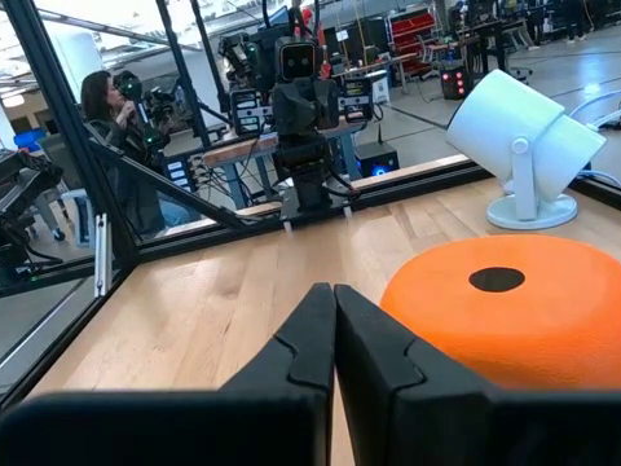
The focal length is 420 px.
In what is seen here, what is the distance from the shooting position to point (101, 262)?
69.6cm

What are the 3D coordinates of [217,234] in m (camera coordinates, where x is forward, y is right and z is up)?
(0.753, -0.167, -0.003)

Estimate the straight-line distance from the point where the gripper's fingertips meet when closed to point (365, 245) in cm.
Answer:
49.8

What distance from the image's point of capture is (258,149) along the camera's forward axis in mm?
1930

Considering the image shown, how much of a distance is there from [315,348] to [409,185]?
69.8 centimetres

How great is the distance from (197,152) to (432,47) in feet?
13.109

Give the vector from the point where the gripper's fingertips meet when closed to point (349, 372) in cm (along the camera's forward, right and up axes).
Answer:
(-2.2, 0.1, -1.1)

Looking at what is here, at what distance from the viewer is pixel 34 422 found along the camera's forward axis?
0.111 feet

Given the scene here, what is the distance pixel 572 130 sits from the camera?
0.471 metres

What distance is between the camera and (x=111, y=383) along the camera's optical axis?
1.448 feet

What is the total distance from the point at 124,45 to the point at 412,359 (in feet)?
15.621

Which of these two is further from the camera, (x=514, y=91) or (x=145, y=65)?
(x=145, y=65)

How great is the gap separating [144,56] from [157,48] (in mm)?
155

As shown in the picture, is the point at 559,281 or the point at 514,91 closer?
the point at 559,281

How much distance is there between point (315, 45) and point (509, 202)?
33.5 cm

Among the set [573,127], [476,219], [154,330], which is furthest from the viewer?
[476,219]

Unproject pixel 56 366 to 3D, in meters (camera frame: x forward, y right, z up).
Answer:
(0.505, -0.312, -0.164)

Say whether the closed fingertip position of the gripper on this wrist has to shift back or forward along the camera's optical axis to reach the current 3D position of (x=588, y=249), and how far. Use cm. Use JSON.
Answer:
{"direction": "forward", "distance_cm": 4.0}

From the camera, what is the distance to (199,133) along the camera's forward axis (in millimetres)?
2035

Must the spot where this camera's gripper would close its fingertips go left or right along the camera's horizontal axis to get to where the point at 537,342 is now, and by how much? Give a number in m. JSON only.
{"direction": "right", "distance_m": 0.056}

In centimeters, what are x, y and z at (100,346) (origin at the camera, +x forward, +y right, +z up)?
(52.5, -26.7, -14.4)

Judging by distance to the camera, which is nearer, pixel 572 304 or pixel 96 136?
pixel 572 304

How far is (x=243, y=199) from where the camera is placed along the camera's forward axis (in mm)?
1999

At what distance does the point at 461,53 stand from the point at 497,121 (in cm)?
533.0

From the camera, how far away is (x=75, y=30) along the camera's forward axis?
383.1 centimetres

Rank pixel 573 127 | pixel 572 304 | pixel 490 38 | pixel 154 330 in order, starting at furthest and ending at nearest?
1. pixel 490 38
2. pixel 154 330
3. pixel 573 127
4. pixel 572 304

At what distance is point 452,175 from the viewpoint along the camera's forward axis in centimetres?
73.4
